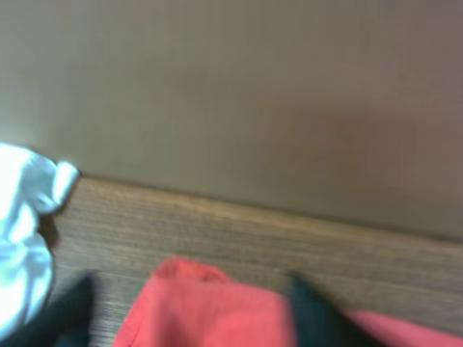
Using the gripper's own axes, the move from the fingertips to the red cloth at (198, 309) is 0 in to the right, 2 in down and 1 in forward.
